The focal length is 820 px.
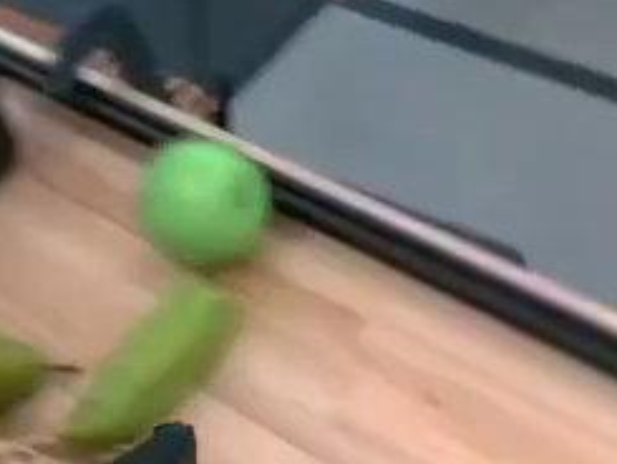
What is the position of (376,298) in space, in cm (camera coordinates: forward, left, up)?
(52.1, -4.5, -4.3)

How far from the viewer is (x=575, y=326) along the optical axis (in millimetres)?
465

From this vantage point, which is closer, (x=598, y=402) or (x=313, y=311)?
(x=598, y=402)

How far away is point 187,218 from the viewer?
1.705 ft

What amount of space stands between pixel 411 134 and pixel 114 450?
1377 millimetres

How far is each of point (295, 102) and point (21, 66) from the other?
1227 millimetres

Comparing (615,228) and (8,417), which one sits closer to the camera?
(8,417)

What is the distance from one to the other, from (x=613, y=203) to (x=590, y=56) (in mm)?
427

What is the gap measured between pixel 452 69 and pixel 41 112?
4.356ft

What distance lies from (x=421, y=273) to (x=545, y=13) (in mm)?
1594

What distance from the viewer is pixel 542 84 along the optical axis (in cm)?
179.8

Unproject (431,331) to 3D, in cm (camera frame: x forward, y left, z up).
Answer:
(49.9, -7.8, -6.2)

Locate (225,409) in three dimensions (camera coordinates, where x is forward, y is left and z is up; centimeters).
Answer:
(49.3, 4.9, -10.8)

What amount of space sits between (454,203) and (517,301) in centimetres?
116.4

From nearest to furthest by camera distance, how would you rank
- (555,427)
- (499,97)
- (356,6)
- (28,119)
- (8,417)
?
(555,427) → (8,417) → (28,119) → (499,97) → (356,6)

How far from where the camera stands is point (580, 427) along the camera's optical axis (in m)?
0.437

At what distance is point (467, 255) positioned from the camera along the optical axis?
1.678 feet

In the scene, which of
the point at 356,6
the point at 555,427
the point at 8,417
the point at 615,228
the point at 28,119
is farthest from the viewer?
the point at 356,6

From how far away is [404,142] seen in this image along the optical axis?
5.801 feet

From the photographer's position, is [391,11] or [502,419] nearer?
[502,419]

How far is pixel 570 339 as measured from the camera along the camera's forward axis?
460 mm

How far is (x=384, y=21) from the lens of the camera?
2.044 m

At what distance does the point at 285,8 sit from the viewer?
7.047ft
